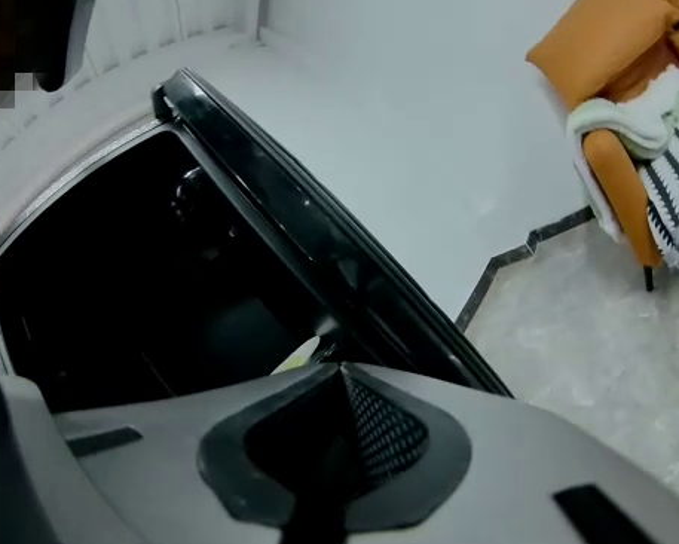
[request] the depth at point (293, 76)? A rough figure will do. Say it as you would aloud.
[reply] one hundred twenty-nine centimetres
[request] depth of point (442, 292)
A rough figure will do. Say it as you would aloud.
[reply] one hundred sixteen centimetres
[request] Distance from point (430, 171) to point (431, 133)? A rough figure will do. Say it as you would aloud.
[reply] twenty-five centimetres
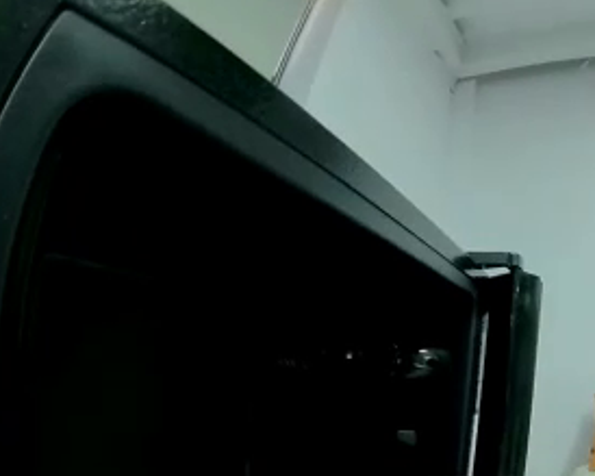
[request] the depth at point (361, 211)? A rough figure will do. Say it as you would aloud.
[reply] fifteen centimetres
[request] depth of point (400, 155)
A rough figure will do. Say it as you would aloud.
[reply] one hundred fifty-two centimetres
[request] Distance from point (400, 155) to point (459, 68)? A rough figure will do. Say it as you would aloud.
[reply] one hundred centimetres
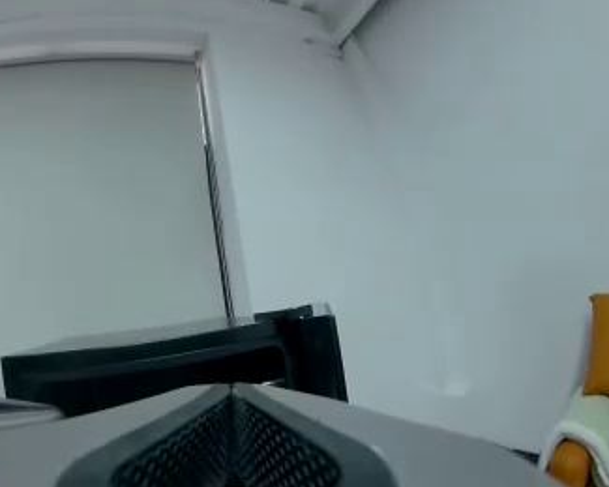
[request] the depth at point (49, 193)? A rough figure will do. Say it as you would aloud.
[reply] ninety-four centimetres
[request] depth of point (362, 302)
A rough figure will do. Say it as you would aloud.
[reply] one hundred forty-two centimetres
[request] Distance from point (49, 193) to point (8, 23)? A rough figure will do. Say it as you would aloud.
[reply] one hundred centimetres
